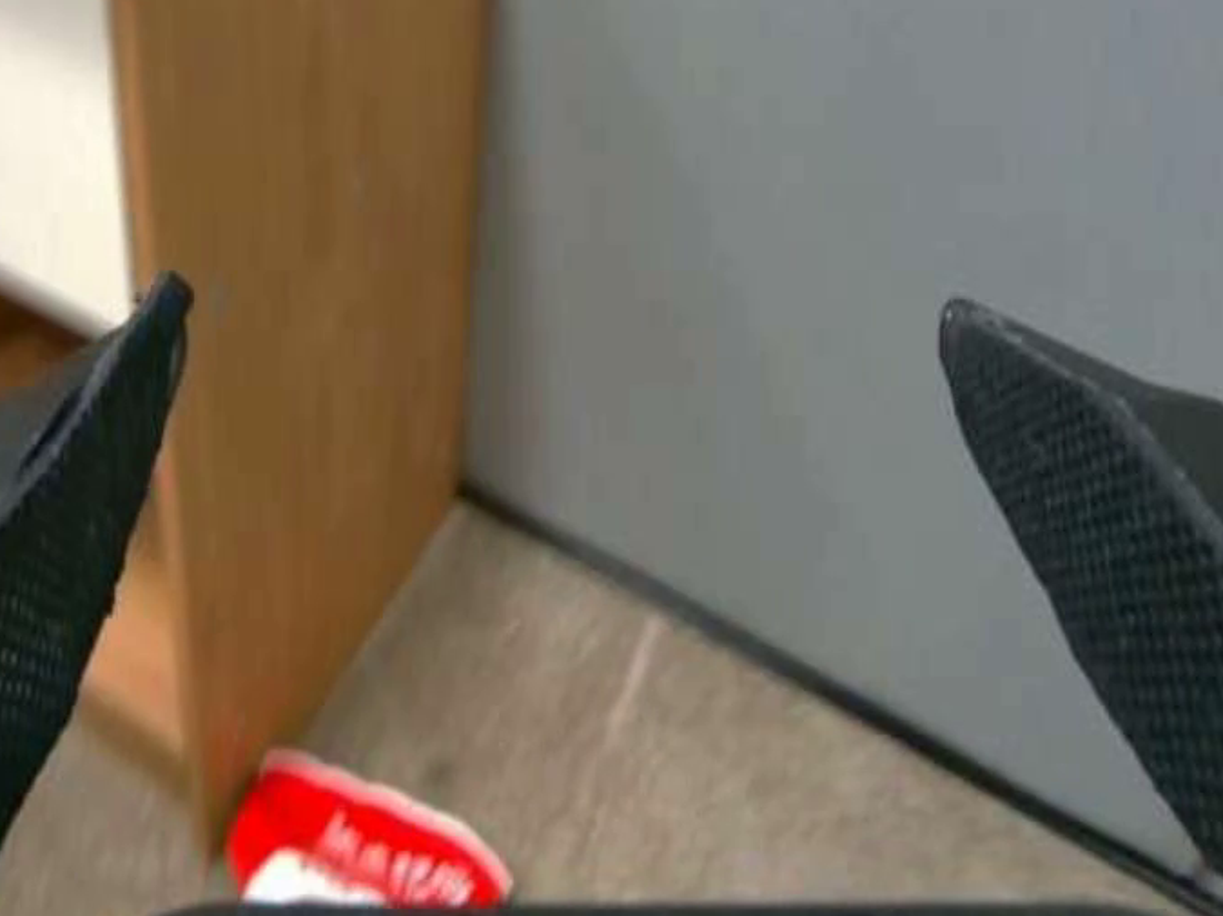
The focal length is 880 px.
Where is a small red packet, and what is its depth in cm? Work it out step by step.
Pixel: (320, 835)
Opposite edges: (233, 826), (473, 832)
Apparent size = sqrt((473 - 233)^2 + (832 - 826)^2) = 240 px
True size: about 14.5 cm
Distance = focal length * true size / apparent size = 880 * 14.5 / 240 = 53.2 cm
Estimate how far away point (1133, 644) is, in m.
0.087
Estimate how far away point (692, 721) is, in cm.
62.8
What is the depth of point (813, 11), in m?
0.501
